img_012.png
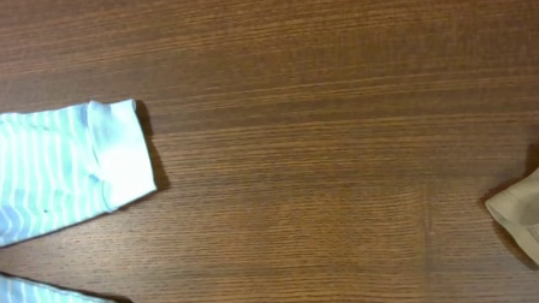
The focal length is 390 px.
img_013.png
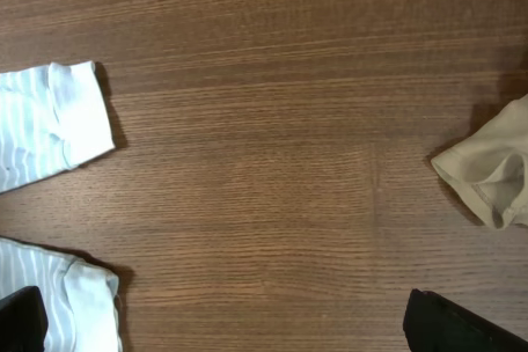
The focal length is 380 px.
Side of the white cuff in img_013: left.
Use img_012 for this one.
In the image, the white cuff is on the left.
